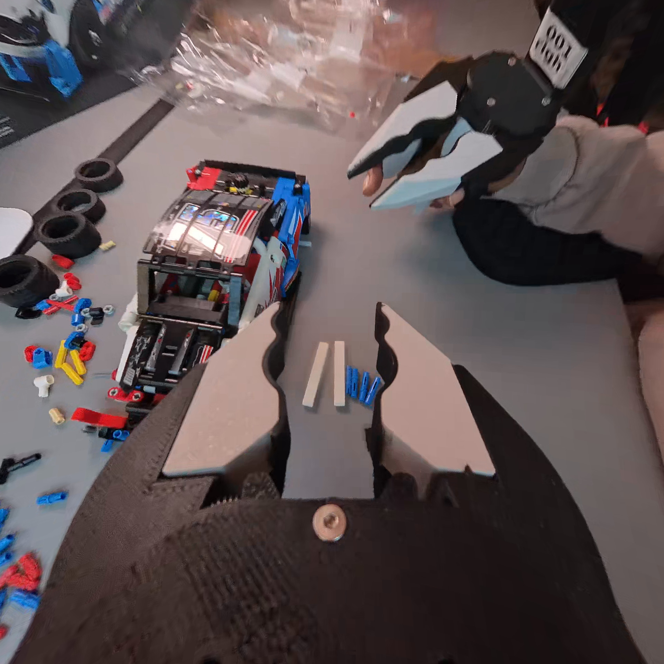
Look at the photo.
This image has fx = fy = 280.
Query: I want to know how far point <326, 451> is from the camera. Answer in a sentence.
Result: The depth of point <326, 451> is 20.2 centimeters.
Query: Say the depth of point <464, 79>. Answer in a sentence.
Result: In this image, the depth of point <464, 79> is roughly 20.7 centimeters.
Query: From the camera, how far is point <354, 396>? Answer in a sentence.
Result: From where the picture was taken, point <354, 396> is about 21.8 centimeters away.
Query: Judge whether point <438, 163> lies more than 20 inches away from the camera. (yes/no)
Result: no
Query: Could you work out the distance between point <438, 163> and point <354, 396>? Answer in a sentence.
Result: The distance separating point <438, 163> and point <354, 396> is roughly 18.1 centimeters.
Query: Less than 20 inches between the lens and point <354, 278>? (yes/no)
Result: yes
